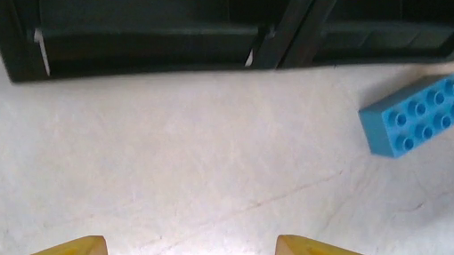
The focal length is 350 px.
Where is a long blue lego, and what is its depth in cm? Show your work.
Position in the image: (416, 117)
Edge pixels: (401, 88), (428, 139)
Size in the image = sqrt((428 - 401)**2 + (139 - 88)**2) = 58 px
Real size ~ 3.6 cm
Depth = focal length * real size / size in the image = 350 * 3.6 / 58 = 21.7 cm
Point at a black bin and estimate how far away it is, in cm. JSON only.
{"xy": [131, 51], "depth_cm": 14.6}
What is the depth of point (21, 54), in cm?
13.0
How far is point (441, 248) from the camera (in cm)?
25.3
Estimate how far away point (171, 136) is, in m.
0.191
